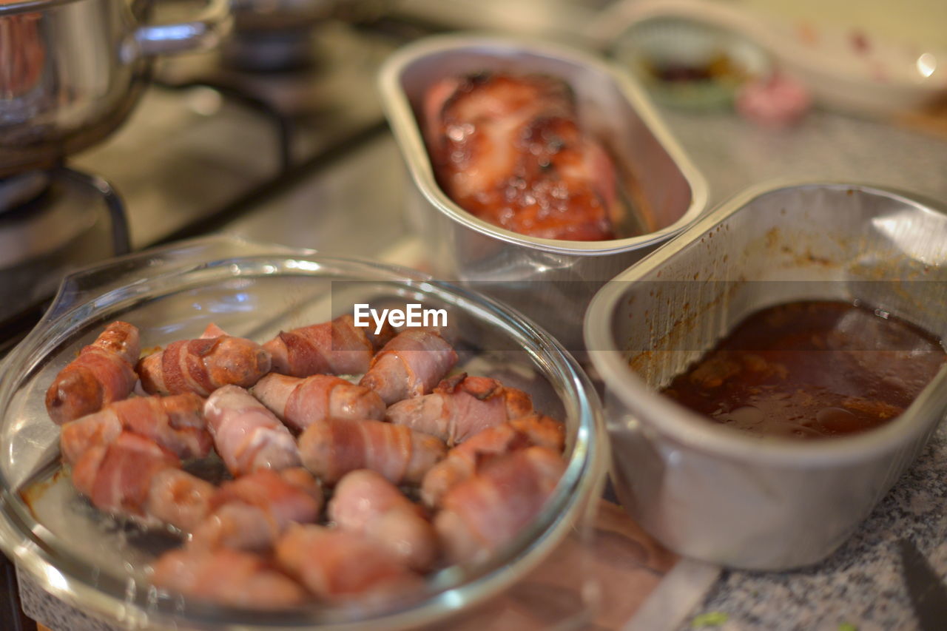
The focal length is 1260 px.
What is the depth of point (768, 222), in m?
0.657
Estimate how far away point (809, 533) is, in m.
0.530
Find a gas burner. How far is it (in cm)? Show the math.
Position in the image: (270, 50)
Edge pixels: (220, 53), (314, 48)
Size in the image = √((314 − 220)² + (53 − 48)²) = 94 px
Actual size ≈ 6.9 cm
Depth = focal length × actual size / size in the image = 1260 × 6.9 / 94 = 92.5 cm
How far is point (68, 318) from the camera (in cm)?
59.6
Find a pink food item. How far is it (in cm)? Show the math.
Position in the image: (520, 155)
Edge pixels: (429, 89), (612, 231)
Size in the image = √((612 − 429)² + (231 − 89)²) = 232 px
Actual size ≈ 13.6 cm
Depth = focal length × actual size / size in the image = 1260 × 13.6 / 232 = 73.9 cm
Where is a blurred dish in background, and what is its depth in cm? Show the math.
Position in the image: (692, 61)
Edge pixels: (614, 46), (769, 74)
Size in the image = √((769 − 614)² + (74 − 46)²) = 158 px
Actual size ≈ 11.8 cm
Depth = focal length × actual size / size in the image = 1260 × 11.8 / 158 = 94.1 cm
